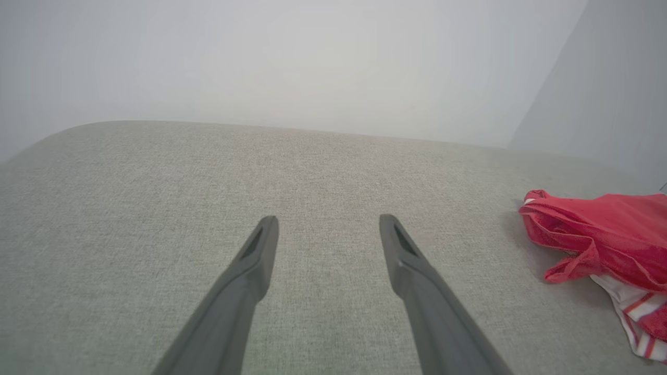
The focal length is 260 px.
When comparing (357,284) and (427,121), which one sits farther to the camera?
(427,121)

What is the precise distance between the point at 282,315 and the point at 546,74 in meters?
0.798

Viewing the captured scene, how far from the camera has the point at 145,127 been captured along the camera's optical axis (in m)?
0.373

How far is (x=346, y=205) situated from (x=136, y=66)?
55.1 centimetres

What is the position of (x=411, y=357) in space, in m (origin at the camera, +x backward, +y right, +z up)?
(-0.157, 0.050, -0.115)

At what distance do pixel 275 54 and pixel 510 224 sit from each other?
19.99 inches

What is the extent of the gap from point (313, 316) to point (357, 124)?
526 mm

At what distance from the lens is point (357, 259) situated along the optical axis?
20.5cm

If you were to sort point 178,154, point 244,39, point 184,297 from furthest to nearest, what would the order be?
point 244,39
point 178,154
point 184,297

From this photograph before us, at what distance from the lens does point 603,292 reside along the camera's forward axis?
21.0cm

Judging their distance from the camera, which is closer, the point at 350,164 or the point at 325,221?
the point at 325,221

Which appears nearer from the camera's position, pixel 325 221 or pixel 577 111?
pixel 325 221

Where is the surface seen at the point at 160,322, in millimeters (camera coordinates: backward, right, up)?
(-156, -110, -93)

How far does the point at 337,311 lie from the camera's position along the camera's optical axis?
17.2cm

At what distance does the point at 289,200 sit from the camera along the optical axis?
25.3cm

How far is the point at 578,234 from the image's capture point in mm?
211

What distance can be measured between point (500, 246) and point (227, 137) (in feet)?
1.177

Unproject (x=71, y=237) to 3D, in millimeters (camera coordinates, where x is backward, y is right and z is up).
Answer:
(-198, -216, -51)

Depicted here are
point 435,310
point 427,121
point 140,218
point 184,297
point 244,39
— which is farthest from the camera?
point 427,121

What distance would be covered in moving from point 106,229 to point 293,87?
1.475 feet

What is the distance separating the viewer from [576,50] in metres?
0.582

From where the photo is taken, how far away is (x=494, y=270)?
0.704ft

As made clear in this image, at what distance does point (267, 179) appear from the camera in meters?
0.280
